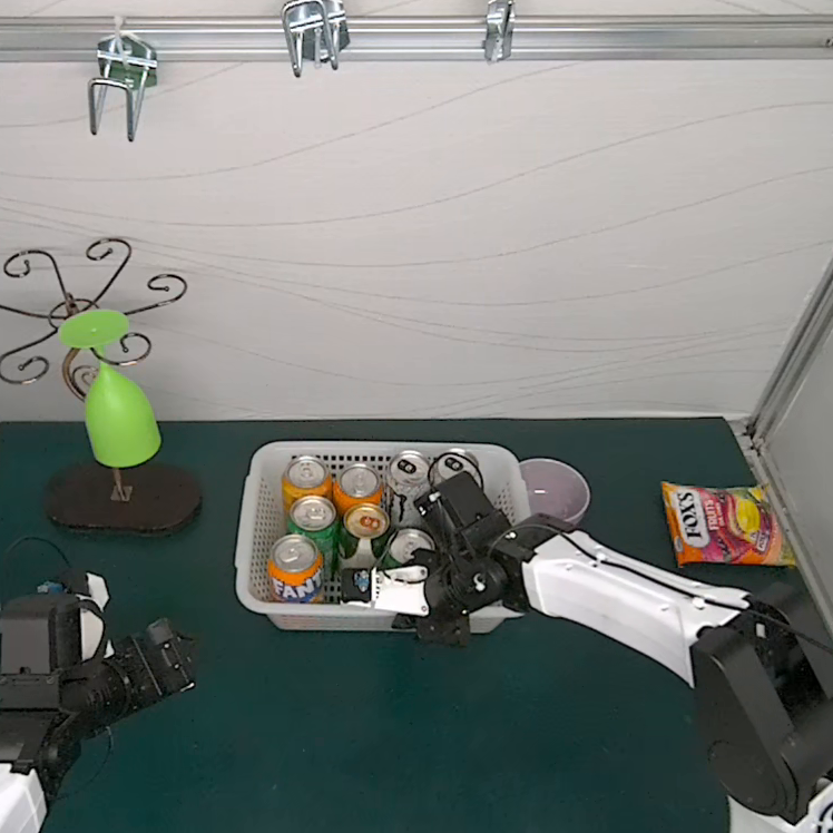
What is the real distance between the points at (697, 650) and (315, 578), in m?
0.49
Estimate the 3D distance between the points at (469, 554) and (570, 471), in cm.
42.1
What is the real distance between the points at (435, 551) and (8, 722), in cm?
40.7
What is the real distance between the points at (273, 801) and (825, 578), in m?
0.82
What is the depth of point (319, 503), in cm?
99.9
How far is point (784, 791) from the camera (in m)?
0.51
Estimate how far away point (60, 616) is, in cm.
64.9
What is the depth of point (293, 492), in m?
1.03
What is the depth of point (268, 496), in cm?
107.9
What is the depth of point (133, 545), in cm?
111.5
